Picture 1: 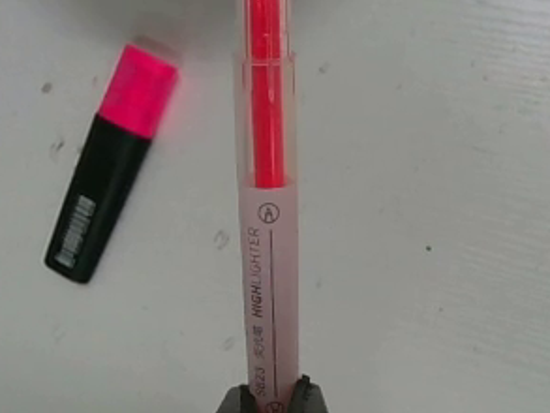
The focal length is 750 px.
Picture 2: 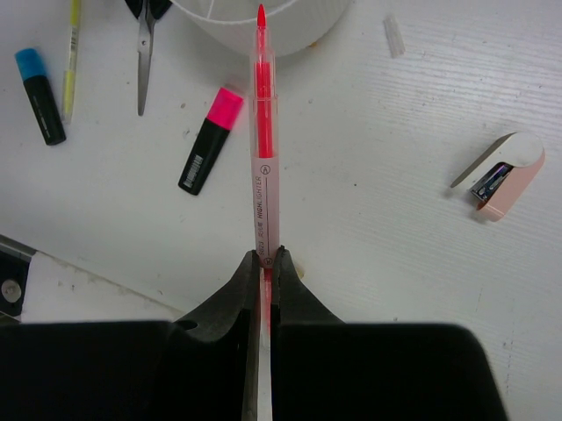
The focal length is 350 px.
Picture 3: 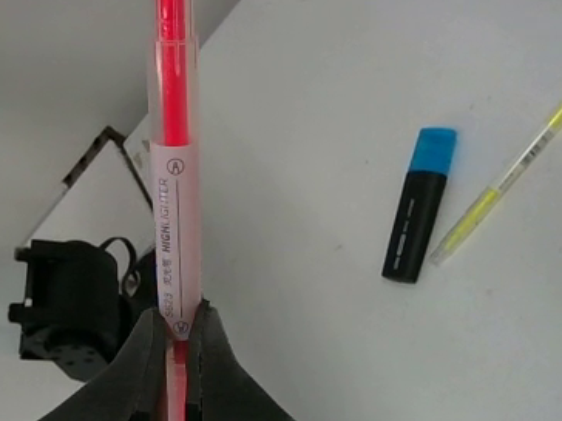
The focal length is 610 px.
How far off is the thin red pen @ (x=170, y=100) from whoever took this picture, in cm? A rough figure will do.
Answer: 12 centimetres
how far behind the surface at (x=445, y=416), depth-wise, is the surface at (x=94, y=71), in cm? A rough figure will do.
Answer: 32 centimetres
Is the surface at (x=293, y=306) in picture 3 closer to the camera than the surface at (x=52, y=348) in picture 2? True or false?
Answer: False
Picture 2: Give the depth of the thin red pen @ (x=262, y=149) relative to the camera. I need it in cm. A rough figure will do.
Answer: 12 centimetres
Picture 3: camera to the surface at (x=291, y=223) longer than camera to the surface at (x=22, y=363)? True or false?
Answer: False
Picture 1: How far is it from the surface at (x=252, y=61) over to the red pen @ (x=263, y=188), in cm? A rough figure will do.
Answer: 2 centimetres
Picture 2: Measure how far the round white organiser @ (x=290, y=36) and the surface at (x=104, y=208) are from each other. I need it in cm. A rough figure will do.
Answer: 27 centimetres
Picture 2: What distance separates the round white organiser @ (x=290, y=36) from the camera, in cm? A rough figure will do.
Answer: 25 centimetres
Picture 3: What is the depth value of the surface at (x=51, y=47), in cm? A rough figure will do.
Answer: 63 centimetres
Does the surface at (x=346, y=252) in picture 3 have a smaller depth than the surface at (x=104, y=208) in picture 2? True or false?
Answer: False
